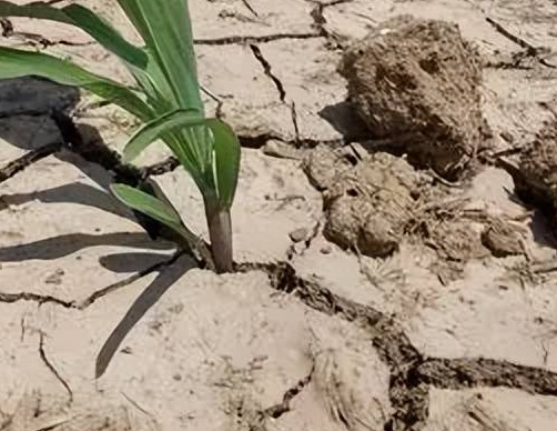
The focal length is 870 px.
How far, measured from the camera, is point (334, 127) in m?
1.18

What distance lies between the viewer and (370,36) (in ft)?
4.22

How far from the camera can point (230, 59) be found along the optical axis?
4.32 ft

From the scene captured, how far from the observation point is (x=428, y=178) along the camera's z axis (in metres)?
1.11

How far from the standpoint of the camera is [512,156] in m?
1.18

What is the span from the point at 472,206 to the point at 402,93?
0.52 feet

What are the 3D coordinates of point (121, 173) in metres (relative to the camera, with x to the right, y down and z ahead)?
(-0.19, -0.05, 1.03)

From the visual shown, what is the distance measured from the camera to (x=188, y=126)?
77 centimetres

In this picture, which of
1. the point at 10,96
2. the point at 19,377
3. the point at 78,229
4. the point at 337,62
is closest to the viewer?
the point at 19,377

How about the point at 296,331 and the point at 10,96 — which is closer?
the point at 296,331

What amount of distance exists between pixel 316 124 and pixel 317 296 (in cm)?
34

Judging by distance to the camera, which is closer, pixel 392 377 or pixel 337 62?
pixel 392 377

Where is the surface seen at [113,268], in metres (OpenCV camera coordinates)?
(-0.17, 0.05, 0.89)

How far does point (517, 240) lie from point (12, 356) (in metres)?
0.57

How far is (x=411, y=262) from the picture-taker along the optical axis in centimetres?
98

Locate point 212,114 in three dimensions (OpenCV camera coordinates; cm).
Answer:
(-9, -13, 116)

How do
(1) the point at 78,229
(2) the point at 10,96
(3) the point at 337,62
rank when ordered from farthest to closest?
(3) the point at 337,62 > (2) the point at 10,96 > (1) the point at 78,229

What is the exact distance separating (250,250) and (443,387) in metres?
0.24

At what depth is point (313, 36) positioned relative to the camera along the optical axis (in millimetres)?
1423

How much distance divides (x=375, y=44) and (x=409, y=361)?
17.2 inches

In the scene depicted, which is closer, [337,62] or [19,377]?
[19,377]

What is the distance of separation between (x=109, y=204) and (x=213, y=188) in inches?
6.5

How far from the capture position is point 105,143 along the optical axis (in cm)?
107
